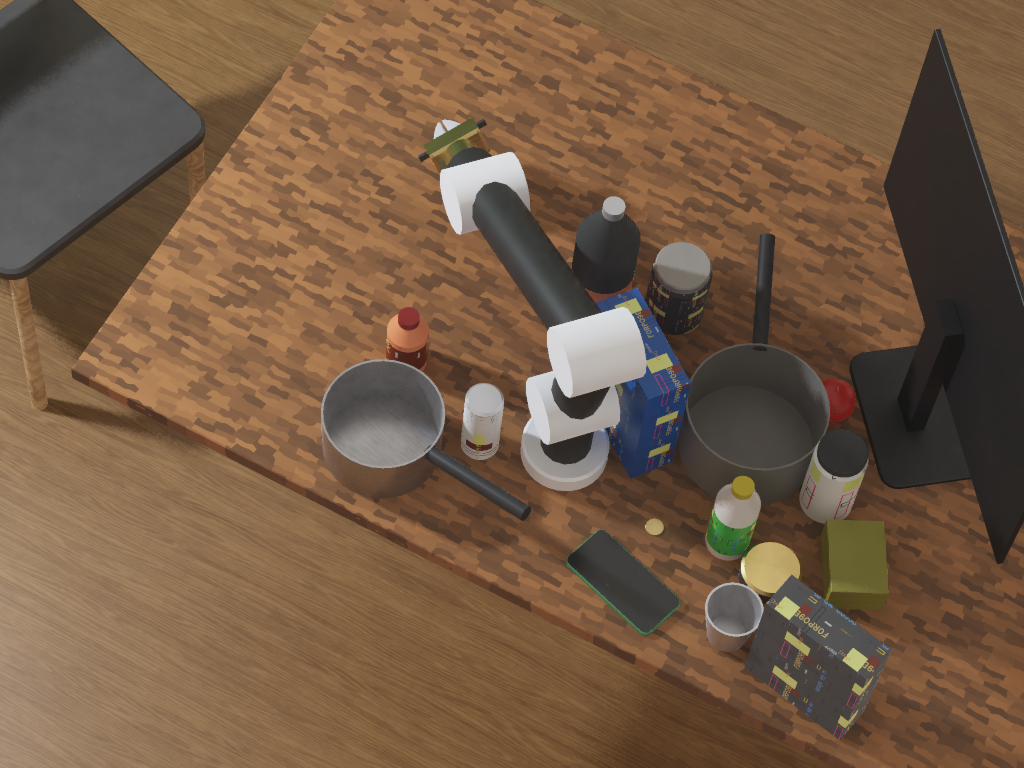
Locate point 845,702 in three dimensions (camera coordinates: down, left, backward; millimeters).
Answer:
(414, -434, -3593)

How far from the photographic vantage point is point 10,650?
455.1cm

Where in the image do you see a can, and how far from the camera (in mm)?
[482, 421], 3754 mm

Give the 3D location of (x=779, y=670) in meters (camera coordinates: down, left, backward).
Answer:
(0.380, -0.354, -3.660)

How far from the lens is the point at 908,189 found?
151.24 inches

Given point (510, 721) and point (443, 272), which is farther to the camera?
point (510, 721)

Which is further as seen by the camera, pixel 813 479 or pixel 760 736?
pixel 760 736

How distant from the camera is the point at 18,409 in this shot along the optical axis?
477.2cm

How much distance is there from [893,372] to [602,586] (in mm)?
550

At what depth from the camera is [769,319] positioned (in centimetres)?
386.8

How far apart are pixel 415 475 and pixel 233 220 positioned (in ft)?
1.68

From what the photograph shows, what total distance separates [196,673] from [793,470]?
4.084 feet

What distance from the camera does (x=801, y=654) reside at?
11.754 ft

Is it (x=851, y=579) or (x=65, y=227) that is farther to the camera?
(x=65, y=227)

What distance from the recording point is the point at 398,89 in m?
4.16

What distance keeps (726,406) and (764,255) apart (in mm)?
221

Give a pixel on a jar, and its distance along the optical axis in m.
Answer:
(679, 287), 3.868 m

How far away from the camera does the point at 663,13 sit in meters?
5.28

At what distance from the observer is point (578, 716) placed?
179.47 inches
